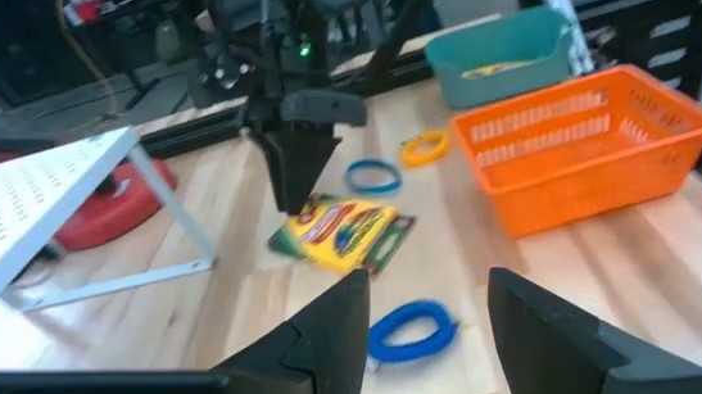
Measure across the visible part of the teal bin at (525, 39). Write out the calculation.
Actual size ≈ 14.6 cm
Edge pixels: (437, 78), (572, 37)
Size in the image = √((572 − 437)² + (78 − 37)²) = 141 px
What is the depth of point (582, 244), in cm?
28.4
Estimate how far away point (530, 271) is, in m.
0.279
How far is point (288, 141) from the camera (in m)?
0.331
